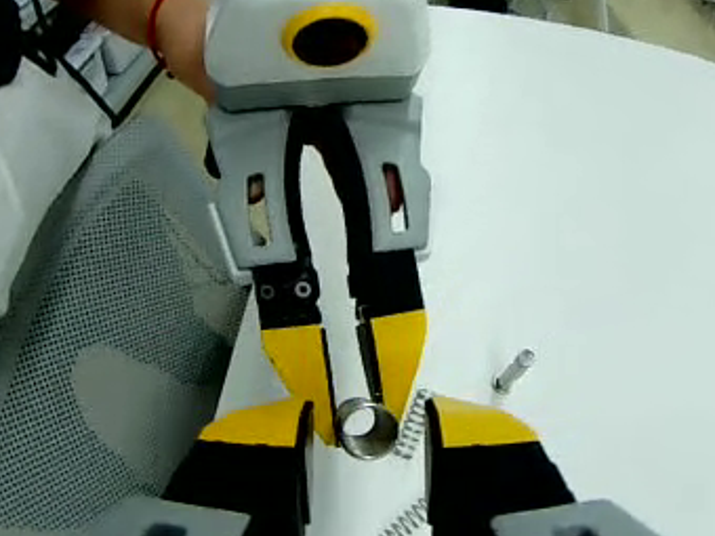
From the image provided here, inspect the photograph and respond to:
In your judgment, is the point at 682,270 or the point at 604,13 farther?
the point at 604,13

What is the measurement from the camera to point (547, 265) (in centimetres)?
37.6

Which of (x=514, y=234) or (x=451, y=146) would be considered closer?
(x=514, y=234)

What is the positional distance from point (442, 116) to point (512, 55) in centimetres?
20.2

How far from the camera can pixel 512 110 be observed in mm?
499

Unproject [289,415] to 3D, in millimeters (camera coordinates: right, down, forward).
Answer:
(-16, 35, 101)

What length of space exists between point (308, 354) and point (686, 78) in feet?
2.597

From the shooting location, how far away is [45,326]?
0.243 metres

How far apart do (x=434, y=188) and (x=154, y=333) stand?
29.0cm

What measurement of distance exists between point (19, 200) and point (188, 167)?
0.536 ft

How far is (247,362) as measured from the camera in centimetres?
33.4

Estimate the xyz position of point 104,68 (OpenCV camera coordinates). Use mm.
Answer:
(-1052, -769, 1462)

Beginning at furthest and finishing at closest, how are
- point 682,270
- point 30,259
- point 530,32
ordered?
point 530,32
point 682,270
point 30,259

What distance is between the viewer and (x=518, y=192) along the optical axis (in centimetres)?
42.5

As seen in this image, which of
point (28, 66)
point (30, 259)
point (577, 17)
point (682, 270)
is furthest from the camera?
point (577, 17)

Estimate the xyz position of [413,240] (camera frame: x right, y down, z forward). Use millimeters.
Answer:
(20, -10, 163)

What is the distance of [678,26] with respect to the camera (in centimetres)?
225.1

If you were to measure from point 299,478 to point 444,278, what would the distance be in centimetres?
30.8

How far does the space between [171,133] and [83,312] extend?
0.149 meters

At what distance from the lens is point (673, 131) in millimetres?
481

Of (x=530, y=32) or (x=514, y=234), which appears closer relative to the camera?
(x=514, y=234)

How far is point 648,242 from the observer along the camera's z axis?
1.263 feet

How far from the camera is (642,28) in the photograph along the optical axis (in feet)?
7.067
